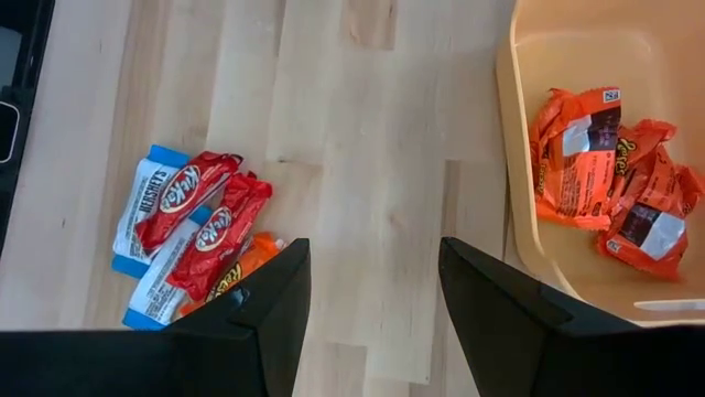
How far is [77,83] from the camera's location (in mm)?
277

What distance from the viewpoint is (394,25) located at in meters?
0.273

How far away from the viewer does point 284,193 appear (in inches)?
10.24

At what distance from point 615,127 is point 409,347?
186mm

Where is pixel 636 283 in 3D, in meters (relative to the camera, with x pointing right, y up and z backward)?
(0.180, -0.055, -0.224)

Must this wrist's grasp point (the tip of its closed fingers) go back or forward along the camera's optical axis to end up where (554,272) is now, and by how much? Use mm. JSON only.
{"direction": "forward", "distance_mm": 69}

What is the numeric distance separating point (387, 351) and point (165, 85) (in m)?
0.255

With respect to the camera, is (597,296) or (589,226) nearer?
(597,296)

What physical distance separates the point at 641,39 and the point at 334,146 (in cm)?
23.5

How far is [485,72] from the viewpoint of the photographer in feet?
0.870

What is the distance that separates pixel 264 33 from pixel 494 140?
19.1 cm

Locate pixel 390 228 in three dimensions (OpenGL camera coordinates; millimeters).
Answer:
(28, -22, -254)

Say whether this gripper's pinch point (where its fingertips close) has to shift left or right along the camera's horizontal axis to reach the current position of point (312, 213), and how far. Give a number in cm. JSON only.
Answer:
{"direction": "left", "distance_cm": 3.8}

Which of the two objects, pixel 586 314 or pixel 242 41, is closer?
pixel 586 314

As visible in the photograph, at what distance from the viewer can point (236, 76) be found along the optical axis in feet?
0.894

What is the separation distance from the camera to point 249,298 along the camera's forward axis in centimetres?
6.8

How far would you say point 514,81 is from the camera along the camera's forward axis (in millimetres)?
212

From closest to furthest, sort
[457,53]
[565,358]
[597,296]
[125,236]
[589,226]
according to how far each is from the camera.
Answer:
[565,358]
[597,296]
[589,226]
[125,236]
[457,53]

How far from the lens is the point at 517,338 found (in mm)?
68

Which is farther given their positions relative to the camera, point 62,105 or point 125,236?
point 62,105

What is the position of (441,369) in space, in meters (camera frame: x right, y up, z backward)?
(0.061, -0.117, -0.241)

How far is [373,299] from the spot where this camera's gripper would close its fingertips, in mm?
149

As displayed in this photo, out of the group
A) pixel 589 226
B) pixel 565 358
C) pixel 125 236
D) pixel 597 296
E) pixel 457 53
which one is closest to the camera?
pixel 565 358

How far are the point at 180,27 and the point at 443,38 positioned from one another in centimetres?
20.4

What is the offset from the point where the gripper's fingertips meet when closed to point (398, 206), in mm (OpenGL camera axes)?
(23, 12, -147)

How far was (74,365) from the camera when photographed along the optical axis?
0.117ft

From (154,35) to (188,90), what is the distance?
55 millimetres
